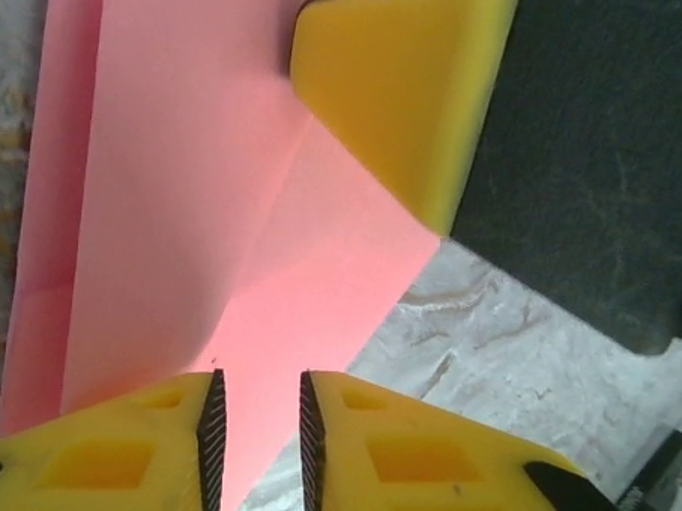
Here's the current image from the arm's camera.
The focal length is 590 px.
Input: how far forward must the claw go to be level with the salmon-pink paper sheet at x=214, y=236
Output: 2.0 centimetres.
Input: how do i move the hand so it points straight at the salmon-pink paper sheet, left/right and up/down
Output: Left by 0.8 centimetres, up by 1.8 centimetres.
